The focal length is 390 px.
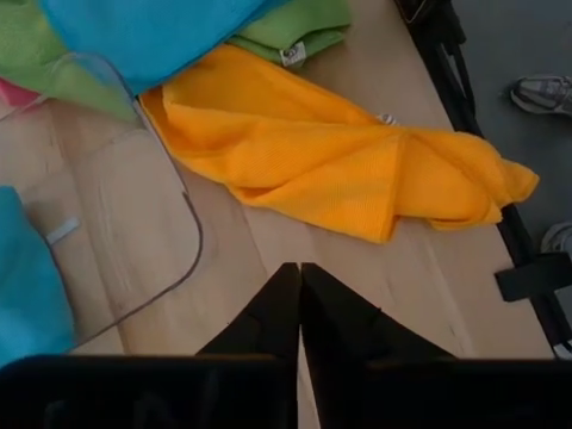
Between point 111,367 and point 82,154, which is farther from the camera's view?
point 82,154

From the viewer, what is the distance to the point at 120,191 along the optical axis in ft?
1.11

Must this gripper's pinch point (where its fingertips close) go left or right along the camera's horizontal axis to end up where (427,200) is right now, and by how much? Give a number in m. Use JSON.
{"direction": "right", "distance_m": 0.100}

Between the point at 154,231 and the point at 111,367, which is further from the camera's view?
the point at 154,231

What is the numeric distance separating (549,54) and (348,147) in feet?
4.09

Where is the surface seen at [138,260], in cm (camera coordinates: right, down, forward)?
(-12.9, 4.0, 33.2)

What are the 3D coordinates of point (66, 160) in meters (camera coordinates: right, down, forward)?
(-0.202, -0.050, 0.345)

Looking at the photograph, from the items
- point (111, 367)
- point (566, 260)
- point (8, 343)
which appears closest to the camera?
point (111, 367)

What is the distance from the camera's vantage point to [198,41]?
0.31 m

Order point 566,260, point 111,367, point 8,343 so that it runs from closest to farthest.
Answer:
point 111,367 < point 8,343 < point 566,260

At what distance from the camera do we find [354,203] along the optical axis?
0.983 feet

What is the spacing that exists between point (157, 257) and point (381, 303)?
195 mm

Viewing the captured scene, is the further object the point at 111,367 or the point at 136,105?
the point at 136,105

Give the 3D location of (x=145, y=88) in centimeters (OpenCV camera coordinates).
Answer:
(-11.6, -10.4, 31.5)

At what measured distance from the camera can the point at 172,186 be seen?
339 millimetres

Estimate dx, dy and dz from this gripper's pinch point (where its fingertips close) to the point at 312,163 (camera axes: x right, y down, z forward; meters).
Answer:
(0.015, -0.060, 0.196)

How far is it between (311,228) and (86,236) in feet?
0.66

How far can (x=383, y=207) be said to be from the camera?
293 mm

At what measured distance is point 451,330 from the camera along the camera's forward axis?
319 mm

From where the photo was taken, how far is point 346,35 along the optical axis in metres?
0.35

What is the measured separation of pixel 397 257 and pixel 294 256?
0.282ft

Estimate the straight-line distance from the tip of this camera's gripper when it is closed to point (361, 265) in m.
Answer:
0.23

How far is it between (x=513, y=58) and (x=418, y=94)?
3.584 feet

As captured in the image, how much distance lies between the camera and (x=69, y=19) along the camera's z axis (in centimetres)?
30.8

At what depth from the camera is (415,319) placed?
1.052ft

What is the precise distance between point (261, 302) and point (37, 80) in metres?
0.34

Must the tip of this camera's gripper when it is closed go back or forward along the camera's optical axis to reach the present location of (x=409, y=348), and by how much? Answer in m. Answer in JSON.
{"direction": "back", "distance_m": 0.048}
